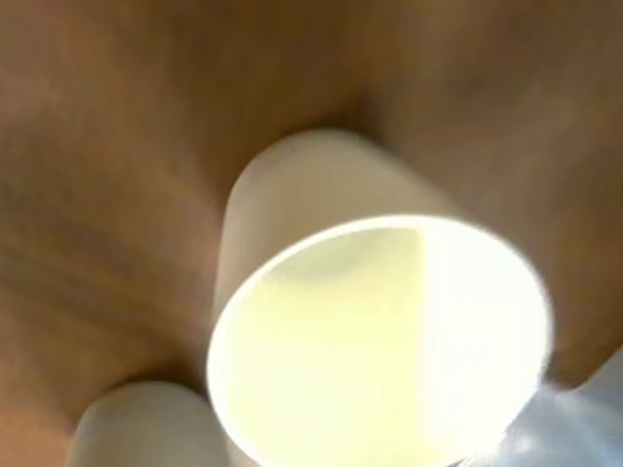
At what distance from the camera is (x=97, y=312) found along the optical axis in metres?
0.226

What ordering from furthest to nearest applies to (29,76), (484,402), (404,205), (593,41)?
1. (593,41)
2. (29,76)
3. (484,402)
4. (404,205)

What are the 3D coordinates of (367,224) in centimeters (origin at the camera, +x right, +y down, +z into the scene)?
(1.1, -0.2, 13.4)

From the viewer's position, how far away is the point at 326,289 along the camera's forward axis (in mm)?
222

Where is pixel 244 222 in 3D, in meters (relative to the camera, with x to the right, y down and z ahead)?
(-0.017, -0.003, 0.170)

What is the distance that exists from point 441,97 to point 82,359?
0.498 feet

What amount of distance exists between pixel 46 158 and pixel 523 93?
0.487ft

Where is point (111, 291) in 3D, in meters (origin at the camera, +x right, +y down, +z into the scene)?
(-0.069, 0.020, 0.223)

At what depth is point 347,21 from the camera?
0.646ft

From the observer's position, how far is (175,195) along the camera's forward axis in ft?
0.694

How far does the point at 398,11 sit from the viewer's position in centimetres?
19.8

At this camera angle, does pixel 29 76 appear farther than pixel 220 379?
Yes

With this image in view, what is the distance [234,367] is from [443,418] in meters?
0.055

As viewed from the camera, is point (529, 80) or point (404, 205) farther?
point (529, 80)

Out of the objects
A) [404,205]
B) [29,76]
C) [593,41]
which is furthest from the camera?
[593,41]

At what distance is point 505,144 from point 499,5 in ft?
0.142

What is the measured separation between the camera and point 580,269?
0.252 metres

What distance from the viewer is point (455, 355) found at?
18.0 cm

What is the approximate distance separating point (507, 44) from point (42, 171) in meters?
0.145

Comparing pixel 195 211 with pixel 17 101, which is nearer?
pixel 17 101

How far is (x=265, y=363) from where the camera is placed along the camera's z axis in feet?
0.592

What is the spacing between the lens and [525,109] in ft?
0.721

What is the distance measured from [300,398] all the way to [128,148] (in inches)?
3.60
